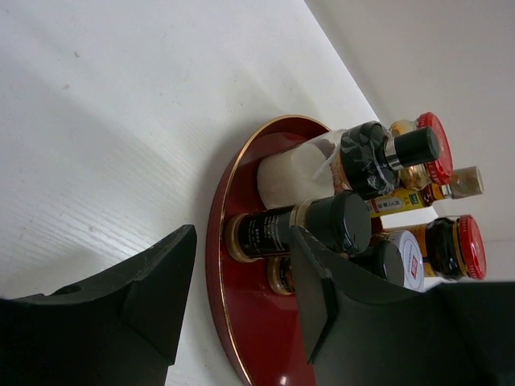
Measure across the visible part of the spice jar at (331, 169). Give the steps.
Actual size ≈ 14.3 cm
Endpoints: (258, 188), (438, 143)
Size in the image = √((438 − 258)² + (188 − 143)²) = 186 px
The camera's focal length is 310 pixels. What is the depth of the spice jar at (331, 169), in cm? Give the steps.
Depth = focal length × actual size / size in the image = 310 × 14.3 / 186 = 23.8 cm
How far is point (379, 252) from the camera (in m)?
0.212
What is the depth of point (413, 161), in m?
0.217
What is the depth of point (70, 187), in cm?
17.8
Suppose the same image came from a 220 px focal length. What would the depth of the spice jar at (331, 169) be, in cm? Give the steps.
Depth = focal length × actual size / size in the image = 220 × 14.3 / 186 = 16.9 cm
